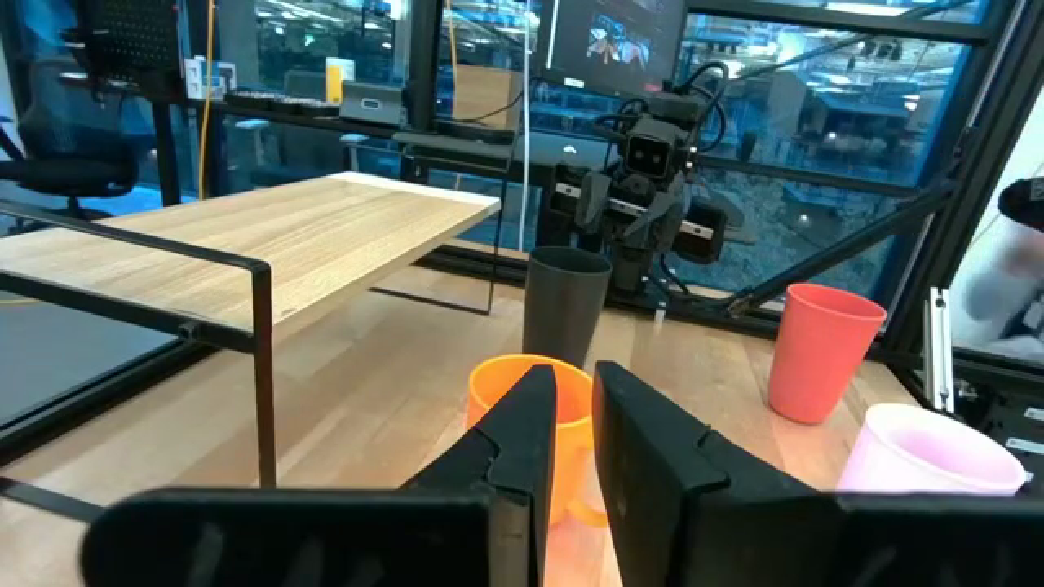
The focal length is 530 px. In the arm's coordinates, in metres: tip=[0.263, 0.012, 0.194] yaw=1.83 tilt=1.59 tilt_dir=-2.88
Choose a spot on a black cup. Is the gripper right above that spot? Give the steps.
Black cup: at (566, 279)
Going straight down, the gripper lands: below the image
Gap right in the image ≈ 0.036 m
Gap up in the image ≈ 0.340 m
Image right, in the arm's axes = (cos(yaw), sin(yaw)) = (cos(1.83), sin(1.83)) = (-0.256, 0.967)
Image up, in the arm's axes = (-sin(yaw), cos(yaw)) = (-0.967, -0.256)
Move = gap right × image right + gap up × image up = 0.036 × (-0.256, 0.967) + 0.340 × (-0.967, -0.256) = (-0.338, -0.052) m
New position = tip + move = (0.263, 0.012) + (-0.338, -0.052) = (-0.075, -0.040) m
Distance to move = √((-0.338)² + (-0.052)²) = 0.342 m
Lined up (within 0.02 m)? 0.342 ≥ 0.02, so no
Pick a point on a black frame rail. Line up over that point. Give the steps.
Black frame rail: at (193, 328)
Going straight down, the gripper lands: below the image
Gap right in the image ≈ -0.162 m
Gap up in the image ≈ 0.137 m
Image right, in the arm's axes = (cos(yaw), sin(yaw)) = (cos(1.83), sin(1.83)) = (-0.256, 0.967)
Image up, in the arm's axes = (-sin(yaw), cos(yaw)) = (-0.967, -0.256)
Move = gap right × image right + gap up × image up = -0.162 × (-0.256, 0.967) + 0.137 × (-0.967, -0.256) = (-0.091, -0.192) m
New position = tip + move = (0.263, 0.012) + (-0.091, -0.192) = (0.172, -0.180) m
Distance to move = √((-0.091)² + (-0.192)²) = 0.212 m
Lined up before moving (within 0.02 m)? 0.212 ≥ 0.02, so no
